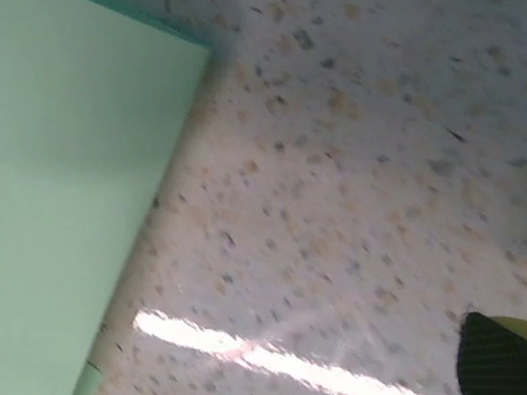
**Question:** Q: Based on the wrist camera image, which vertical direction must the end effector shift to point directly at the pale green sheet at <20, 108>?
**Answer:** up

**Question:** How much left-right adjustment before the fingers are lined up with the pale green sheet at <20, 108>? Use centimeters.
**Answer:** left by 5.3 cm

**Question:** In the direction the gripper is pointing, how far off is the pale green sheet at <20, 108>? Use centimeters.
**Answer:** 6.5 cm

